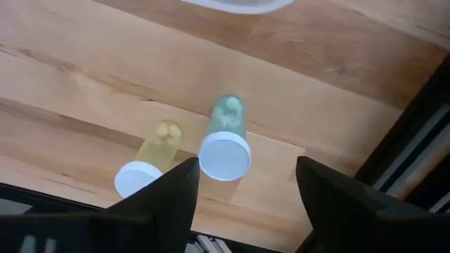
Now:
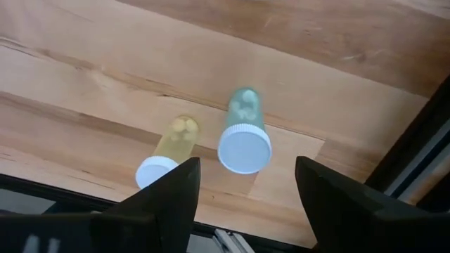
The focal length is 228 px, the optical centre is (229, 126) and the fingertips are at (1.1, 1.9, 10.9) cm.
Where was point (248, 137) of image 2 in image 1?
[229, 145]
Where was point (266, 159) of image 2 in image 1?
[246, 167]
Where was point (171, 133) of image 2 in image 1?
[154, 137]
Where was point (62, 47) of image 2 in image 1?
[45, 47]
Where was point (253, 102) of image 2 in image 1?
[237, 110]
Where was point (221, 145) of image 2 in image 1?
[202, 152]
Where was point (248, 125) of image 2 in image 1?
[229, 133]
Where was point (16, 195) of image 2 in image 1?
out of view
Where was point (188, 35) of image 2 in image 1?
[175, 41]
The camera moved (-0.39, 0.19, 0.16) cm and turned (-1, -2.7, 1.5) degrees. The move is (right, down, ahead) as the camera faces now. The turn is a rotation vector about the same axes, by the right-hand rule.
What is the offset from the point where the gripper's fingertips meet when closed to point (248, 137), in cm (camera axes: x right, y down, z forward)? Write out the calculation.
Same point in image 1: (229, 145)
Lens distortion: small
Without the rotation = (229, 145) rotated by (1, 2.7, -1.5) degrees = (240, 141)
Shift in x = 240 - 248 = -8 px, too small to triangulate
Depth by eye ≈ 10.6 cm
Right of the camera = (x - centre x) · depth / focal length = (248 - 229) · 10.6 / 228 = 0.9 cm
Down from the camera = (y - centre y) · depth / focal length = (137 - 126) · 10.6 / 228 = 0.5 cm
Offset = (right, down, depth) - fingertips = (0.9, 0.5, 10.6) - (1.1, 1.9, 10.9) = (-0.2, -1.4, -0.3) cm
Between the fingers? maybe
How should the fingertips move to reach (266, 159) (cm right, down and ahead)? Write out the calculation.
Same point in image 1: (246, 167)
Lens distortion: small
Without the rotation = (246, 167) rotated by (1, 2.7, -1.5) degrees = (258, 162)
Shift in x = 258 - 266 = -8 px, too small to triangulate
Depth by eye ≈ 11.1 cm
Right of the camera = (x - centre x) · depth / focal length = (266 - 229) · 11.1 / 228 = 1.8 cm
Down from the camera = (y - centre y) · depth / focal length = (159 - 126) · 11.1 / 228 = 1.6 cm
Offset = (right, down, depth) - fingertips = (1.8, 1.6, 11.1) - (1.1, 1.9, 10.9) = (0.7, -0.3, 0.2) cm
Between the fingers? yes
